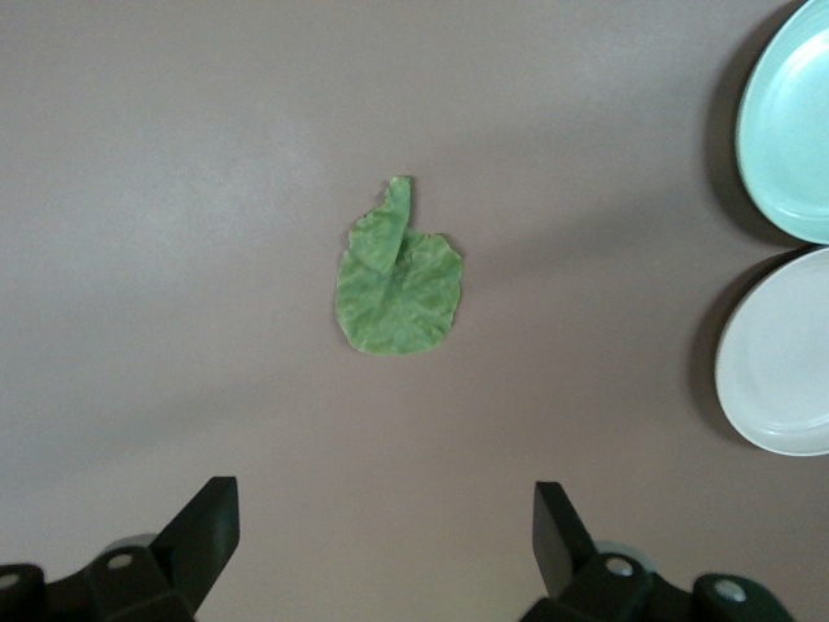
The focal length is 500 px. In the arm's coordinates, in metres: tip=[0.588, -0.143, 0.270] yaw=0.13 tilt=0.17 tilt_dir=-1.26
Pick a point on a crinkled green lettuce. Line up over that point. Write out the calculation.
Crinkled green lettuce: at (398, 279)
Where the gripper would land: (395, 309)
Error right in the picture ≈ 0.003 m
Error up in the picture ≈ 0.026 m
Picture right, in the arm's axes = (cos(yaw), sin(yaw)) = (cos(0.13), sin(0.13)) = (0.992, 0.130)
Picture up, in the arm's axes = (-sin(yaw), cos(yaw)) = (-0.130, 0.992)
Move = error right × picture right + error up × picture up = 0.003 × (0.992, 0.130) + 0.026 × (-0.130, 0.992) = (0.000, 0.026) m
New position = tip + move = (0.588, -0.143) + (0.000, 0.026) = (0.588, -0.117) m
Distance to move = √(0.000² + 0.026²) = 0.026 m
Lined up already (within 0.02 m)? 0.026 ≥ 0.02, so no
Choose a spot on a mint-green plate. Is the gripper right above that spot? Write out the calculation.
Mint-green plate: at (784, 109)
Where the gripper would land: (395, 309)
Error right in the picture ≈ 0.309 m
Error up in the picture ≈ 0.153 m
Picture right, in the arm's axes = (cos(yaw), sin(yaw)) = (cos(0.13), sin(0.13)) = (0.992, 0.130)
Picture up, in the arm's axes = (-sin(yaw), cos(yaw)) = (-0.130, 0.992)
Move = error right × picture right + error up × picture up = 0.309 × (0.992, 0.130) + 0.153 × (-0.130, 0.992) = (0.287, 0.192) m
New position = tip + move = (0.588, -0.143) + (0.287, 0.192) = (0.875, 0.049) m
Distance to move = √(0.287² + 0.192²) = 0.345 m
Lined up (within 0.02 m)? 0.345 ≥ 0.02, so no
